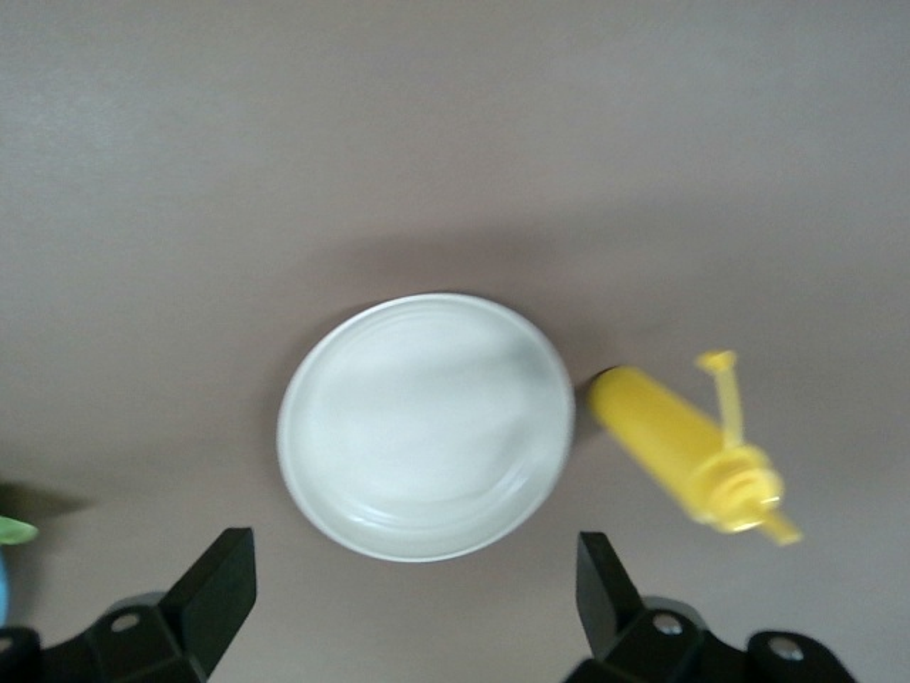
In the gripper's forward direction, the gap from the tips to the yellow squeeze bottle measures 11.5 cm.
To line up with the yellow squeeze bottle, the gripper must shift right.
